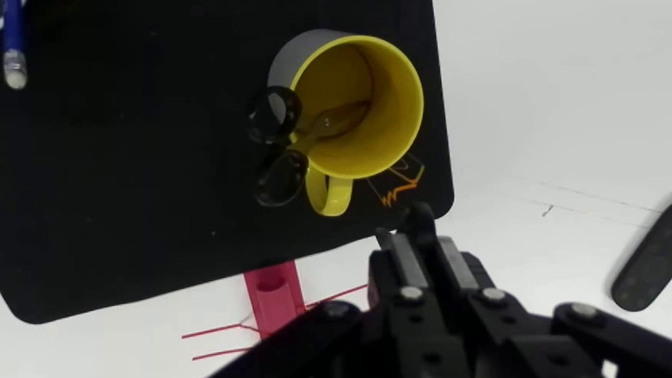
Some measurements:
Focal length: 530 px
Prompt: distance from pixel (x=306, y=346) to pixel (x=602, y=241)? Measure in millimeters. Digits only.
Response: 459

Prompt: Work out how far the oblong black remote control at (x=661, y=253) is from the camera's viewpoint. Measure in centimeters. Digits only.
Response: 49.9

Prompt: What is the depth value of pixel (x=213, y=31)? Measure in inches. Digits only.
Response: 14.5

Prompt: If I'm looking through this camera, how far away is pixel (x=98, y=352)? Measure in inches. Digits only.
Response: 17.1

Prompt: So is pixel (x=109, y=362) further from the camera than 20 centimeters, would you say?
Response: Yep.

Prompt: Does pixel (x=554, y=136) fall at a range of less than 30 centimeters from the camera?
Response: Nope.

